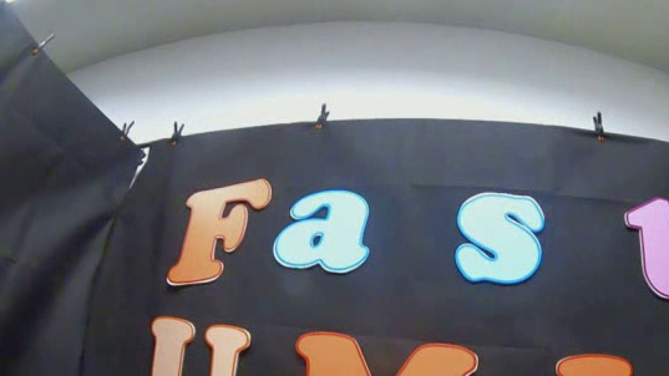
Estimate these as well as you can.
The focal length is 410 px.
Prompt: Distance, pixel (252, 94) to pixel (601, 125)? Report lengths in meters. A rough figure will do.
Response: Around 1.24m.

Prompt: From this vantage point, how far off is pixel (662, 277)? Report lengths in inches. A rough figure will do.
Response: Its depth is about 25in.

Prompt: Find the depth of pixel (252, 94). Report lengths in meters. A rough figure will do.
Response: Depth: 1.60m.

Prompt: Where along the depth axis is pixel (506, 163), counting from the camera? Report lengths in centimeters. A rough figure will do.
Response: I'd say 91cm.

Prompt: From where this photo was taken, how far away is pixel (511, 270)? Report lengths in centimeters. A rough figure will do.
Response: The depth is 73cm.

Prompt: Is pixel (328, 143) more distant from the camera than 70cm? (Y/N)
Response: Y.

